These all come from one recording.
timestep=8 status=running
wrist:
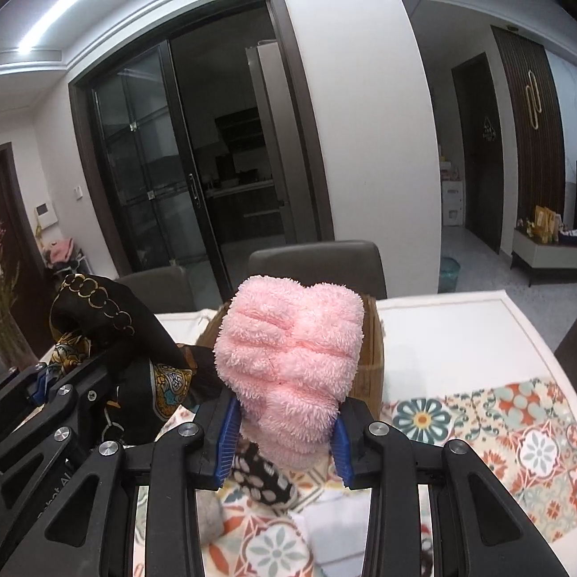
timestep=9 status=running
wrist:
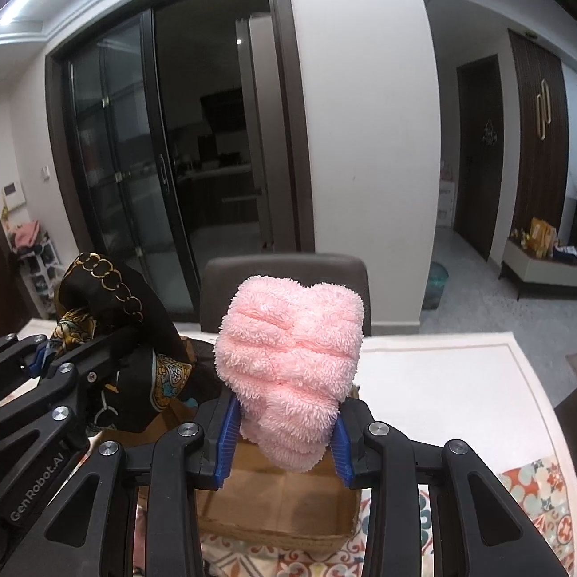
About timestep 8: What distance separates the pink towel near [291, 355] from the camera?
3.6in
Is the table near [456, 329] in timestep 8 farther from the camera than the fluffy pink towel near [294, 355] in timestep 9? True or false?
true
